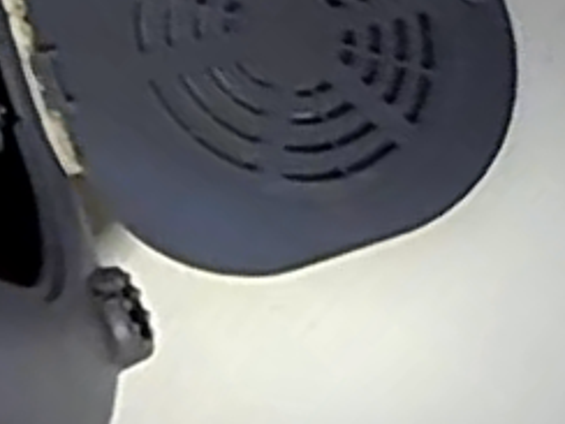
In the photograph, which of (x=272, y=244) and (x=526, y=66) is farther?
(x=526, y=66)

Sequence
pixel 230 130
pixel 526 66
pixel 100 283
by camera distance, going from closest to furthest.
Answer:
pixel 100 283
pixel 230 130
pixel 526 66

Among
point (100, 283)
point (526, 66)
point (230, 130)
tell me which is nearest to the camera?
point (100, 283)

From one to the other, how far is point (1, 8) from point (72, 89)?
0.022 m

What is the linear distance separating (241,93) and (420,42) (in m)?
0.046

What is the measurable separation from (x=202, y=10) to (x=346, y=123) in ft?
0.133

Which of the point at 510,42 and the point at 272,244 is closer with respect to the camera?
the point at 272,244

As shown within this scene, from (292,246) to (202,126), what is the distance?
3.2 centimetres

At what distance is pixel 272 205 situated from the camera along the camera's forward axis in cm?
29.7

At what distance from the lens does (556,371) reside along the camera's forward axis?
0.317m

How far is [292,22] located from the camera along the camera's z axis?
0.311 metres

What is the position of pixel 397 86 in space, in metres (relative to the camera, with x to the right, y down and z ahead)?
(0.026, -0.029, 0.314)

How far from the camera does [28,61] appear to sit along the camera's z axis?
0.932ft

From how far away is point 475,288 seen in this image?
32.0 cm

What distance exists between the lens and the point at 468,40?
1.060ft

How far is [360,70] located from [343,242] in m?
0.041

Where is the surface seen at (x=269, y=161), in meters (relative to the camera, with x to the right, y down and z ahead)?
(-0.003, -0.011, 0.300)

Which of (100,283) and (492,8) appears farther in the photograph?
(492,8)

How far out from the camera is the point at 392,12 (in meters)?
0.318

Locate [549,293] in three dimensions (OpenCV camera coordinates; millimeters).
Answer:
(63, 19, 322)

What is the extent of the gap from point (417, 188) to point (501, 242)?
0.030 meters

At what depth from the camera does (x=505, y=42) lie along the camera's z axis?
32.5 cm

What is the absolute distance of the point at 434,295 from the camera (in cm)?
31.8
